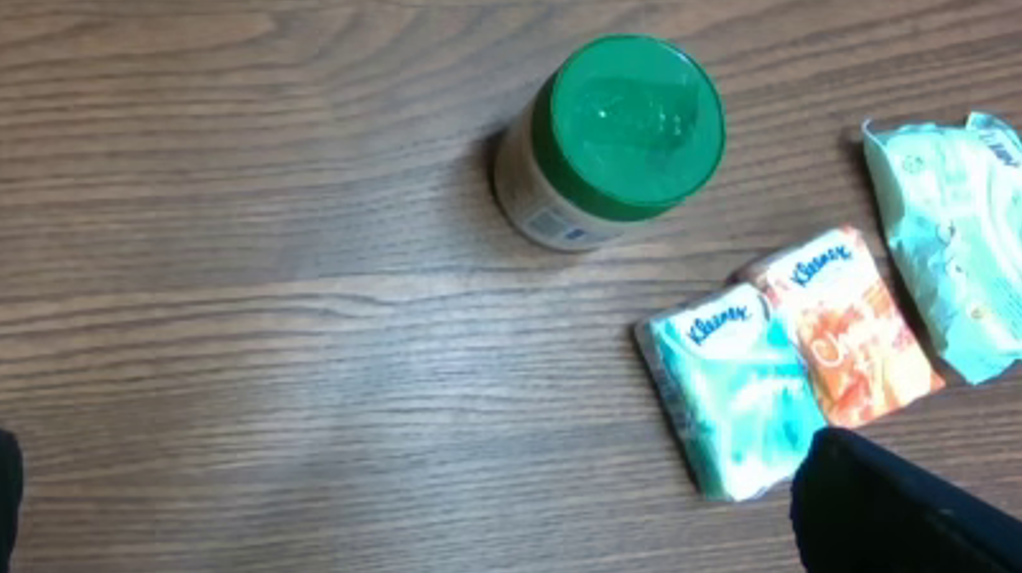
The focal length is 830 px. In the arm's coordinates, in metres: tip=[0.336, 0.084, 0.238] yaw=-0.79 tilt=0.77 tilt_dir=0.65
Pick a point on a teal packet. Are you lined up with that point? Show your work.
Teal packet: at (979, 243)
Where the gripper would land if it went straight down: (318, 437)
Error right in the picture ≈ 0.285 m
Error up in the picture ≈ 0.081 m
Picture right, in the arm's axes = (cos(yaw), sin(yaw)) = (cos(-0.79), sin(-0.79)) = (0.704, -0.710)
Picture up, in the arm's axes = (-sin(yaw), cos(yaw)) = (0.710, 0.704)
Move = error right * picture right + error up * picture up = 0.285 * (0.704, -0.710) + 0.081 * (0.710, 0.704) = (0.258, -0.145) m
Goal = tip + move = (0.336, 0.084) + (0.258, -0.145) = (0.594, -0.061) m
Length of the move = sqrt(0.258^2 + (-0.145)^2) = 0.296 m
Lined up (within 0.02 m)? 0.296 >= 0.02, so no
